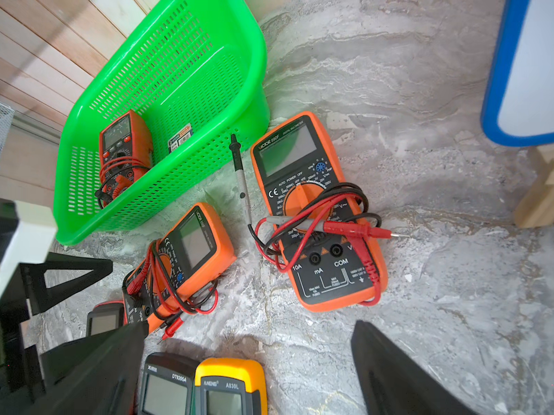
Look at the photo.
How far does the TCP still need to travel forward to reach the level of the green basket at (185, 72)?
A. 4.4 inches B. 29.2 inches C. 8.3 inches D. 15.6 inches
D
Does the orange multimeter at (294, 156) lie on the left-hand or right-hand side of the gripper?
A. right B. left
A
Determine the left-right offset of the green basket from the fingertips.
A. 4.5 inches right B. 4.5 inches left
B
